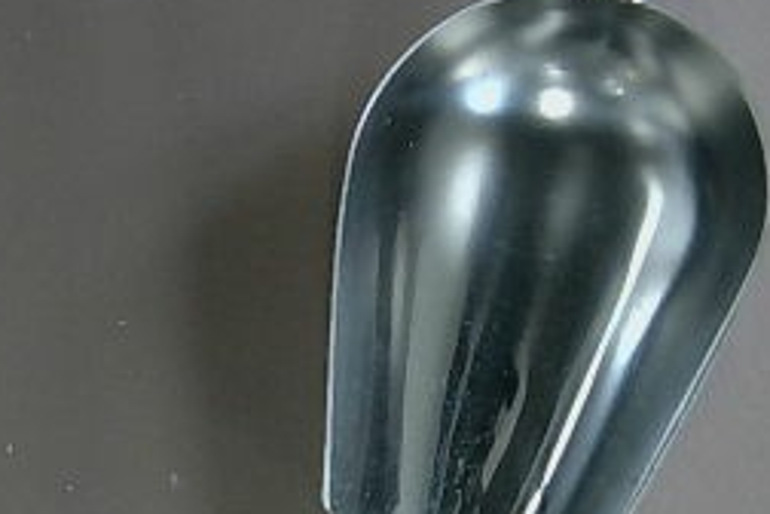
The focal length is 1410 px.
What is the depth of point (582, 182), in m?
0.342
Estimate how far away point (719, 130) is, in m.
0.325
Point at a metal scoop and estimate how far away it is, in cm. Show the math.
Pixel: (554, 200)
Edge pixels: (395, 68), (750, 113)
Apparent size = sqrt((750 - 395)^2 + (113 - 68)^2) = 358 px
Physical size: about 8.1 cm
Distance from the camera = focal length * physical size / apparent size = 1410 * 8.1 / 358 = 31.9 cm
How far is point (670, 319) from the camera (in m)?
0.339
